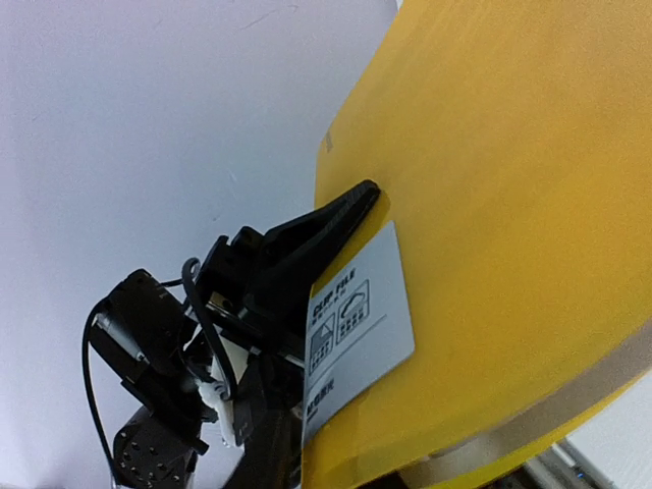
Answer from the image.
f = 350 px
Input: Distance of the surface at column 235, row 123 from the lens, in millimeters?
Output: 341 mm
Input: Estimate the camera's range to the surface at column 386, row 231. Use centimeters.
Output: 12.9 cm
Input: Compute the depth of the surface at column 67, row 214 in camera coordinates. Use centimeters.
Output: 32.7 cm
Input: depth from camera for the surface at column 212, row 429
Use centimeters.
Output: 39.4 cm
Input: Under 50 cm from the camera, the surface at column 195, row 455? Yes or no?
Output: yes
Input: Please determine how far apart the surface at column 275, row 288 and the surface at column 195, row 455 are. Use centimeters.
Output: 17.8 cm
